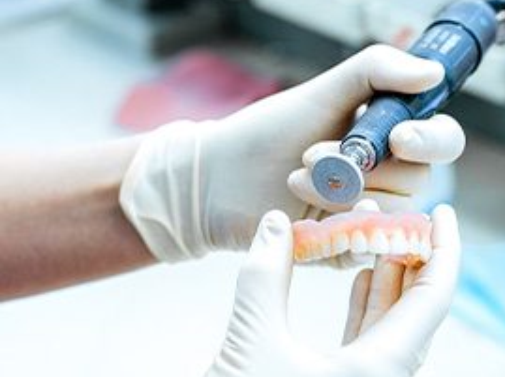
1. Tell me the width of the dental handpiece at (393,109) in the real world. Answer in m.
roughly 0.027m
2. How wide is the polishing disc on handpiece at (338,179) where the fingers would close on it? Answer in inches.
roughly 0.8in
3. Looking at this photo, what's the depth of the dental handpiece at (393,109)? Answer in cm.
roughly 99.0cm
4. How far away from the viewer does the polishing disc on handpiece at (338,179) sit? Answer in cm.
roughly 93.5cm
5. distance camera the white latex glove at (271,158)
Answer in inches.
roughly 42.2in
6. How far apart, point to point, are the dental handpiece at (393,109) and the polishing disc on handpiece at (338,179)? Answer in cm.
roughly 6.8cm
